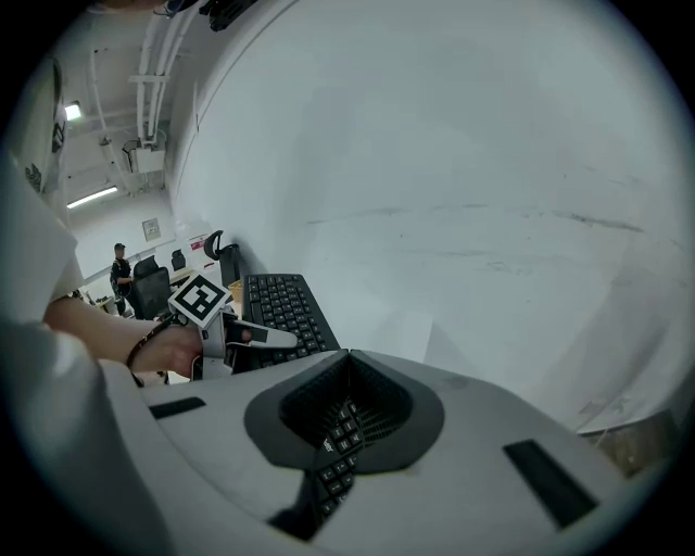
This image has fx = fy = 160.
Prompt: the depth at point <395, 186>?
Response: 36.6 cm.

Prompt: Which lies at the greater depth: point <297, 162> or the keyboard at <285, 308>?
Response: Point <297, 162>.

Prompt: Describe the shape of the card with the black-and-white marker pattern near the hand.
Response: It is a flat square.

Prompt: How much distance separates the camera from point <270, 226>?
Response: 67.3 cm.

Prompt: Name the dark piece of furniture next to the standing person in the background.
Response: An office chair.

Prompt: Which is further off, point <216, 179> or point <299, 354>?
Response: Point <216, 179>.

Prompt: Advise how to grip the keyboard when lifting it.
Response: Hold its edges, avoiding the keys.

